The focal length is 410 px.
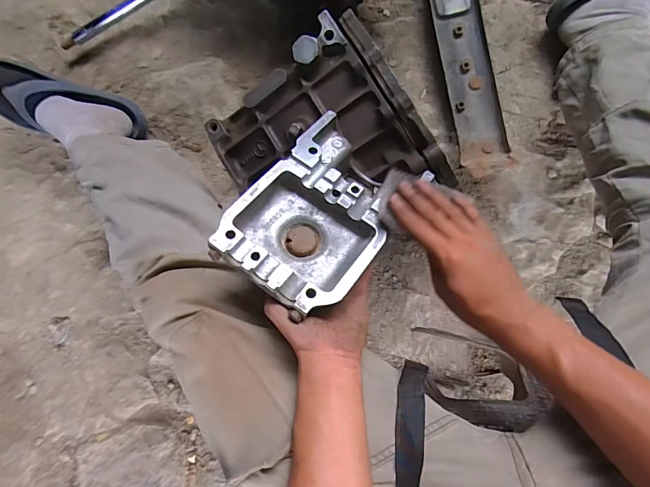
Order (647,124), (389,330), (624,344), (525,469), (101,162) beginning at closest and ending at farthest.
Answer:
(525,469)
(624,344)
(647,124)
(101,162)
(389,330)

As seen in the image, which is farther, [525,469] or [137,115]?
[137,115]

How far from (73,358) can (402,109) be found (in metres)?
0.688

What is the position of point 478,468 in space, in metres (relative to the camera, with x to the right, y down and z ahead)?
(0.122, 0.180, 0.324)

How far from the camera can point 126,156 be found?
575mm

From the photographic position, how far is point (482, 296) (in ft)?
1.172

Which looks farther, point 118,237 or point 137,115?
point 137,115

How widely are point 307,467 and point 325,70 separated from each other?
0.433 m

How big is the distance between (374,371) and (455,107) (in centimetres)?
45.7

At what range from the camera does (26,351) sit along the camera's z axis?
2.436 ft

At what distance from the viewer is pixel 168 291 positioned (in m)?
0.420

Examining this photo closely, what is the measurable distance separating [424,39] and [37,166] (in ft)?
2.306

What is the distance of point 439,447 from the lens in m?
0.336

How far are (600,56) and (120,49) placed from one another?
77.1cm

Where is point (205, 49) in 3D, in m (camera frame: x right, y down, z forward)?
(-0.206, -0.336, 0.701)

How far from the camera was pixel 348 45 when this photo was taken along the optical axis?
49.2 centimetres

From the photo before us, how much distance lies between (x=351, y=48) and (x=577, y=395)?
1.395 feet

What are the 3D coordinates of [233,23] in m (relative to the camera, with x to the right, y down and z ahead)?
(-0.159, -0.380, 0.701)

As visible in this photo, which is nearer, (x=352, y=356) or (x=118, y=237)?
(x=352, y=356)

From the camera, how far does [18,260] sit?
727 mm

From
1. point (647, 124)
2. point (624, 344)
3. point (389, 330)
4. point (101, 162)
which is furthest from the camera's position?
point (389, 330)

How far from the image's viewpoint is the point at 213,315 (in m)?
0.395

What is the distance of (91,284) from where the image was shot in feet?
2.318
